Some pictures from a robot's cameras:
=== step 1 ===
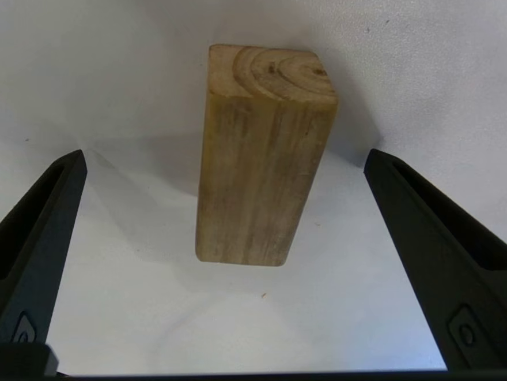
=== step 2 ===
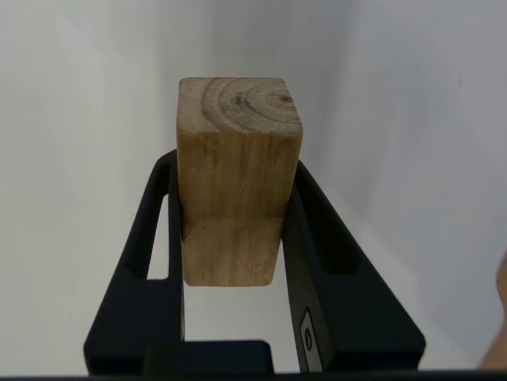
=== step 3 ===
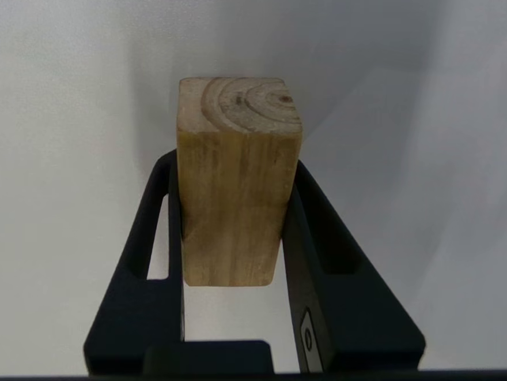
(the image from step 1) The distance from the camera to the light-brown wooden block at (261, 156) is 9cm.
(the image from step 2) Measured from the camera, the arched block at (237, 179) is 9cm away.
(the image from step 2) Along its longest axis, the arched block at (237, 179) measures 6cm.
